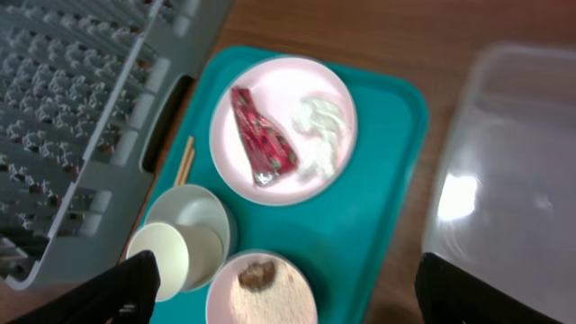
How far off is the white tissue at column 321, row 143 from whoever took this picture? Tell me briefly. Looks like 345 millimeters.
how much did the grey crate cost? can't tell from the photo
Report the point-to-point distance between the white tissue at column 321, row 143 and the spot at column 41, row 270. Answer in a sentence. That's roughly 350 millimeters.
Between the spot at column 550, row 204 and the spot at column 56, row 19, which is nearer the lens? Reply in plain English. The spot at column 550, row 204, by the look of it.
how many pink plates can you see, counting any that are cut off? two pink plates
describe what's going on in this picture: a teal mat on a brown wooden surface holds pale pink plates, a couple of light cups and some thin wooden sticks. one plate has a red patterned item and a crumpled white one on it, and another has something small and brown. there's a grey crate with holes on the left, a see-through bin on the right, and dark gripper fingers at the bottom.
how far away is the spot at column 544, row 202 from the camera in this shot
Answer in a sentence. I'd say 271 millimeters.
